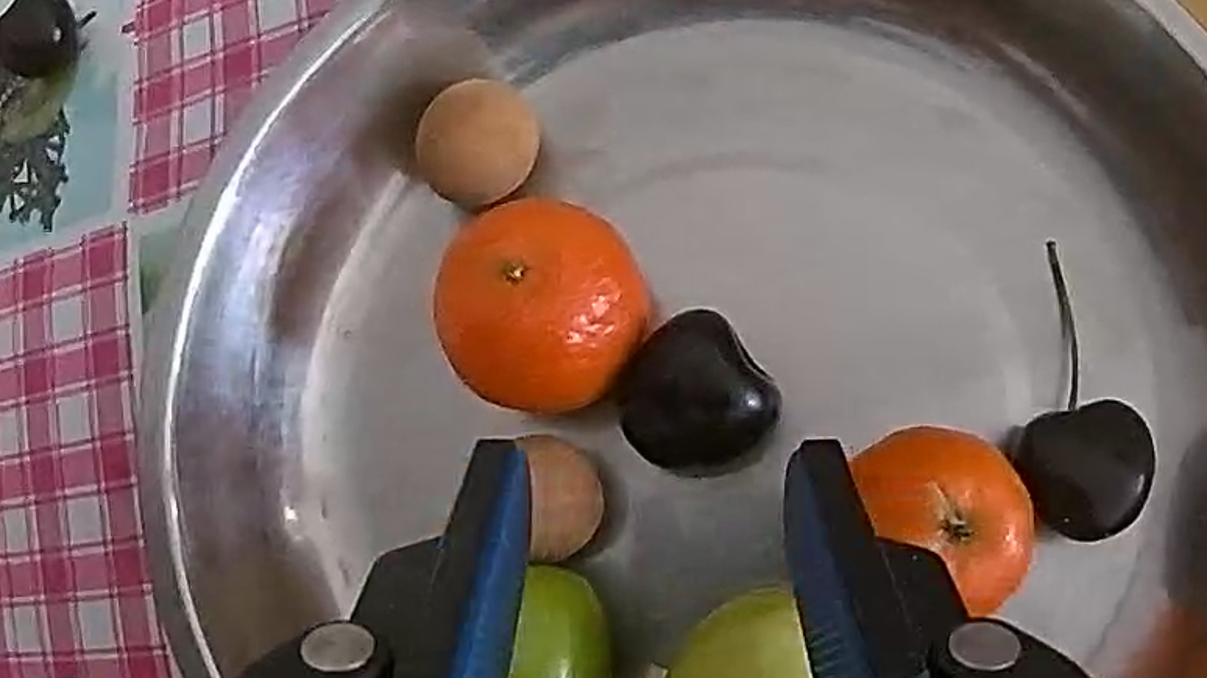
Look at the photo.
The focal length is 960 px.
Compute the depth of the metal bowl in camera coordinates.
Approximately 20.7 cm
What's the range from the camera to the tangerine at (537, 303)?
Approximately 16.7 cm
Judging by the image, how wide do you think the tangerine at (537, 303) is?
Approximately 3.9 cm
How far would I have to move to get from the metal bowl at (839, 84) to the tangerine at (537, 303) in a straight line?
Approximately 8.6 cm
